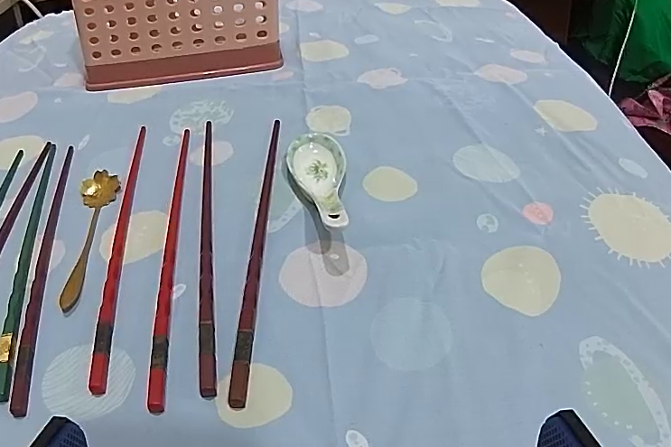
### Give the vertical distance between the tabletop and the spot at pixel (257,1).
0.061 m

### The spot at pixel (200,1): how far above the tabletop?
0.069 m

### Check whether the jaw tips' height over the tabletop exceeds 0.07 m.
yes

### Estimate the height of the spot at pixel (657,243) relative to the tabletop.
0.000 m

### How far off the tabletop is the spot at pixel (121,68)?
0.015 m

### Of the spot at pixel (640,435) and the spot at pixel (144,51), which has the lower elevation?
the spot at pixel (640,435)

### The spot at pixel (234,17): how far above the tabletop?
0.048 m

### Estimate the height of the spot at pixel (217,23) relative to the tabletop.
0.044 m

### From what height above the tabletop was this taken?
0.209 m

